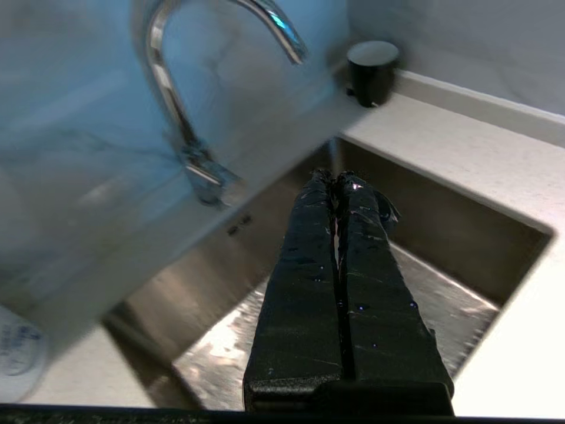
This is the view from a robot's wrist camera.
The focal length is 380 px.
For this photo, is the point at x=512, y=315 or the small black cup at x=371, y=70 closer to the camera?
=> The point at x=512, y=315 is the nearer one.
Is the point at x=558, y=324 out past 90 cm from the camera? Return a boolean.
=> False
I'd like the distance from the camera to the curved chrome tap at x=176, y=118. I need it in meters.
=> Depth: 0.56 m.
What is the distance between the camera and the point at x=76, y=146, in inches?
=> 21 in, roughly.
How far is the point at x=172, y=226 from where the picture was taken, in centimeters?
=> It's about 65 cm away.
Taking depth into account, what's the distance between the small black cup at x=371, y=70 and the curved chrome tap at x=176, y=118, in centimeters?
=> It's about 35 cm.
